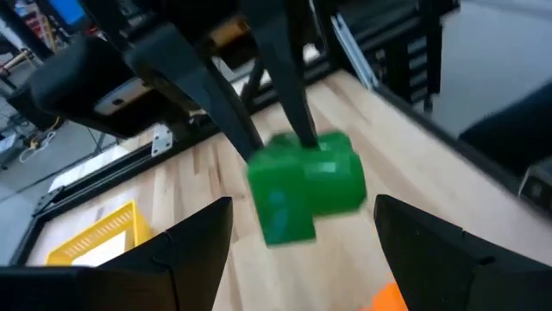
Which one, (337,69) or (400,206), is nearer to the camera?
(400,206)

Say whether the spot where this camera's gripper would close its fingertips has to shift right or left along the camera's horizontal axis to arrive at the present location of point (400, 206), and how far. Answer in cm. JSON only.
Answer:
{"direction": "right", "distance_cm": 3.2}

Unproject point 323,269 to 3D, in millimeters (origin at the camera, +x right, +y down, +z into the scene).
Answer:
(50, 126, 314)

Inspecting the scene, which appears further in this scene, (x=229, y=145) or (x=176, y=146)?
(x=176, y=146)

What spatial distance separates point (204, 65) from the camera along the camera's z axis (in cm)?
12.2

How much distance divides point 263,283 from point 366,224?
0.461ft

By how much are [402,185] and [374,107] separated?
17.1cm

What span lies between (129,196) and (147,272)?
0.574 meters

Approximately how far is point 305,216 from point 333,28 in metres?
0.530

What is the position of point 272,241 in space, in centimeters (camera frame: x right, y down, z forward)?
(-0.2, 2.9, 9.8)

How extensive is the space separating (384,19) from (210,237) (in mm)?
712

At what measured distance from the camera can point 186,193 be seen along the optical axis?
1.627 feet

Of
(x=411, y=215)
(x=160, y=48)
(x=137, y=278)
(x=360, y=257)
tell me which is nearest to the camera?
(x=137, y=278)

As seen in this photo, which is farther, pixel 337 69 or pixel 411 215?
pixel 337 69

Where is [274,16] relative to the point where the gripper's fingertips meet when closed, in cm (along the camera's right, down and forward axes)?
(-1.2, -7.8, 0.6)

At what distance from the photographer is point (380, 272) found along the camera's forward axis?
0.950ft

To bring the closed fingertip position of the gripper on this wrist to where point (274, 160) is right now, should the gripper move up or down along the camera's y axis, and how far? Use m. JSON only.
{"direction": "up", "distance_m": 0.018}

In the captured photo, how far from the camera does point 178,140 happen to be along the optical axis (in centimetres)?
59.6

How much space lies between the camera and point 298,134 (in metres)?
0.112

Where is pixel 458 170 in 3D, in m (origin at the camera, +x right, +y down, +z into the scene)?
(0.218, 0.015, 0.336)

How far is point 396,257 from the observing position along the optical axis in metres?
0.090

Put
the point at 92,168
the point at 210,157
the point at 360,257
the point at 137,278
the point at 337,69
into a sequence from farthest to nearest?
1. the point at 92,168
2. the point at 337,69
3. the point at 210,157
4. the point at 360,257
5. the point at 137,278

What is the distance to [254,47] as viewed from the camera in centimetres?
16.5

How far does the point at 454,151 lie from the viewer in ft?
1.169

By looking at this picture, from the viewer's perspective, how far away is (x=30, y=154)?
3.344 m

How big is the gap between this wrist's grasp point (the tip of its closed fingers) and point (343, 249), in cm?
23.8

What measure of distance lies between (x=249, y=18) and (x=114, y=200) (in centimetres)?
57.2
